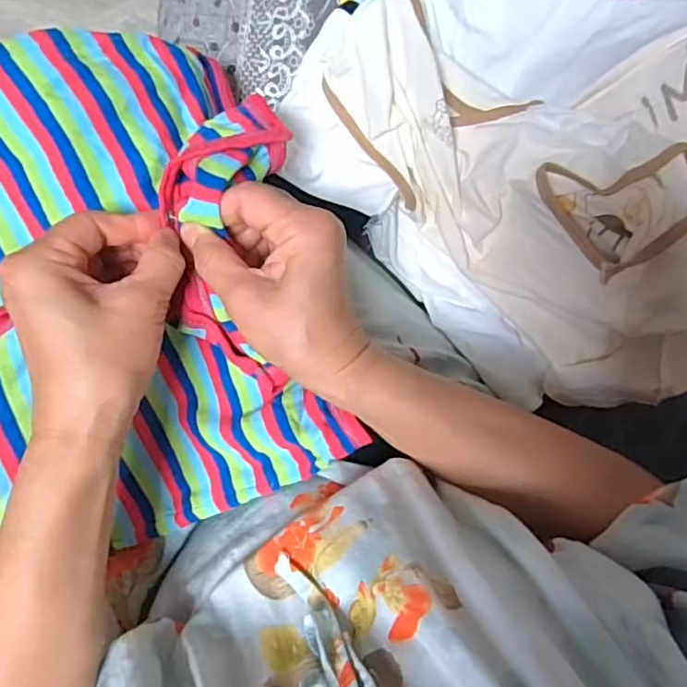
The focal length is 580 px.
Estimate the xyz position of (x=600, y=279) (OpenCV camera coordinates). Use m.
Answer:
(0.165, -0.041, 0.364)

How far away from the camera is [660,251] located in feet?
1.139

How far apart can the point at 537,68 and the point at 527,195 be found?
0.335 feet

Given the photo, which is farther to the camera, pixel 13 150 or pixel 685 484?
pixel 13 150

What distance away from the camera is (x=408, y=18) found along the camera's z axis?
369mm

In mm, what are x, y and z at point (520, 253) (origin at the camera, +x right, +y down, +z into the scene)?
(123, -62, 395)

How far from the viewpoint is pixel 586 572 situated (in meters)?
0.258

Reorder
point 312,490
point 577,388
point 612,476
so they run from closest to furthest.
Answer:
point 612,476 < point 312,490 < point 577,388

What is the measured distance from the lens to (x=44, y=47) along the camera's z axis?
337 millimetres

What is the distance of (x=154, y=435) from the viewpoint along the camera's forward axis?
15.04 inches

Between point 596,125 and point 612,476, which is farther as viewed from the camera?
point 596,125

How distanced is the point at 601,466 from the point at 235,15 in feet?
1.315

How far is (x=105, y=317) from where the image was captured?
0.282 m

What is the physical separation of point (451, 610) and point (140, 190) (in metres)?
0.277

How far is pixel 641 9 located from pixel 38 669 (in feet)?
1.689

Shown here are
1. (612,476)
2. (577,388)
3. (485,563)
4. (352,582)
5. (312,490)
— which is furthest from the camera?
(577,388)

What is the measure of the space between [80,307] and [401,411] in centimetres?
17.2

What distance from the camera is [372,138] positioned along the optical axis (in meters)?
0.403

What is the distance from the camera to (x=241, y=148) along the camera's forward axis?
0.331 meters

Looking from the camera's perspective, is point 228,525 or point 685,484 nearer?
point 685,484

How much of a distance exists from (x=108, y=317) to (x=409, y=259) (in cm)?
23.5

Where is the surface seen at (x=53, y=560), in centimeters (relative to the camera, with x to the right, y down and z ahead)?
(-13.4, 10.1, 26.9)

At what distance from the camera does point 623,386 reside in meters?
0.395
